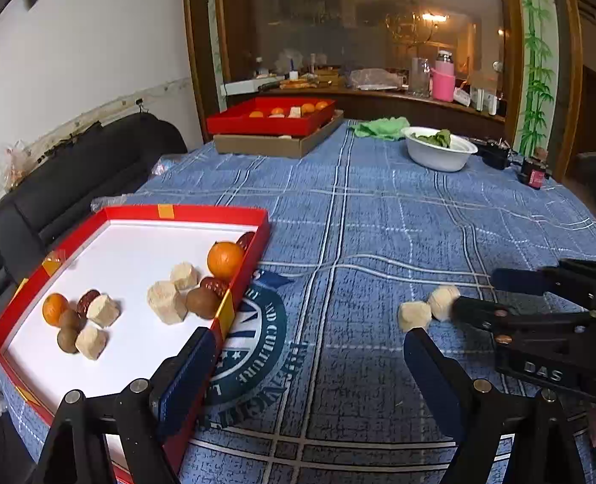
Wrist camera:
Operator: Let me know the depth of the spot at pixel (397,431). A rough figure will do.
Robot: ~12 centimeters.
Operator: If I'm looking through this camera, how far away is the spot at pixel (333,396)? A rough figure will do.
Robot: ~14 centimeters.
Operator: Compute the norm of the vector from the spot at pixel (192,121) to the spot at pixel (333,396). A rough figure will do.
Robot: ~175 centimeters.
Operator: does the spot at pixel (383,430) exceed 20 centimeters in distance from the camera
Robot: No.
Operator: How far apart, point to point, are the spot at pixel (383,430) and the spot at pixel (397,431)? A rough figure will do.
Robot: ~1 centimeter.
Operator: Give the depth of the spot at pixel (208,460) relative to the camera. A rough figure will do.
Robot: ~11 centimeters.
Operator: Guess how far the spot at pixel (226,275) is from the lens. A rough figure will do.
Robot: ~21 centimeters.
